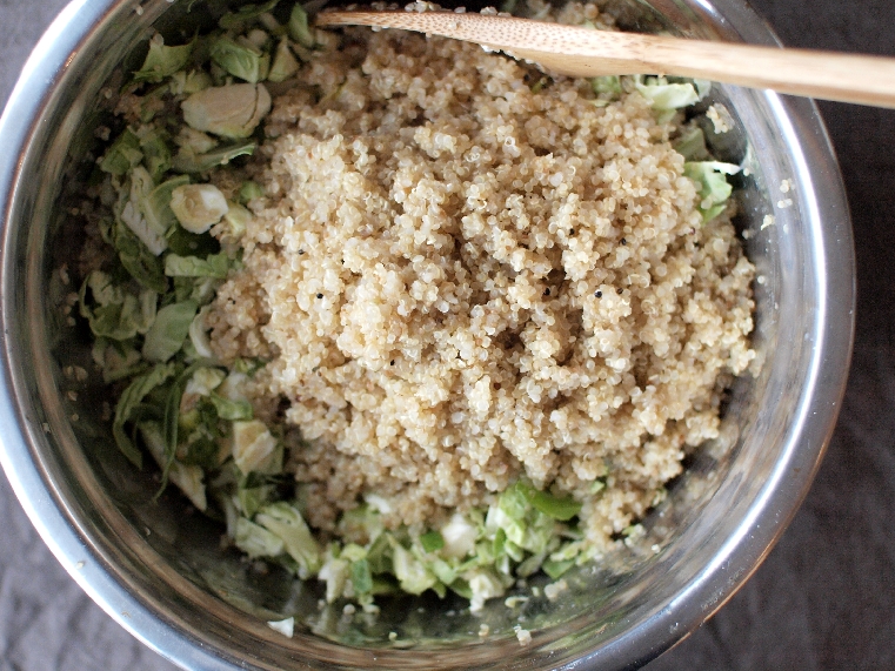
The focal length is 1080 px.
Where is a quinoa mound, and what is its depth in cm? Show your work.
Pixel: (479, 290)
Opposite edges: (248, 168), (714, 413)
Span in pixels = sqrt((714 - 248)^2 + (413 - 168)^2) = 526 px
Actual span: about 13.5 cm
Distance = focal length * actual span / span in pixels = 1080 * 13.5 / 526 = 27.7 cm
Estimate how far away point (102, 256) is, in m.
0.292
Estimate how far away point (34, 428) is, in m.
0.261
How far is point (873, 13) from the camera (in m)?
0.321
